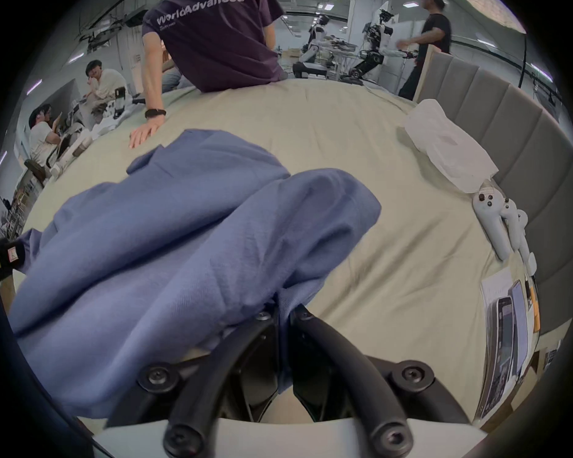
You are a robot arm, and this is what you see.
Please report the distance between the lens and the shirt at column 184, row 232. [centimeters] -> About 12.9 centimeters.
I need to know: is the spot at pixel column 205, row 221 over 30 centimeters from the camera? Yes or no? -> No.
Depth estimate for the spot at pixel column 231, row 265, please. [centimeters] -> About 9.3 centimeters.
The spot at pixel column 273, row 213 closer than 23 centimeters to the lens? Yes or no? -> Yes.
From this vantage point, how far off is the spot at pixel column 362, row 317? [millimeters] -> About 111 millimeters.
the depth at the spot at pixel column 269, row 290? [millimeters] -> About 100 millimeters.
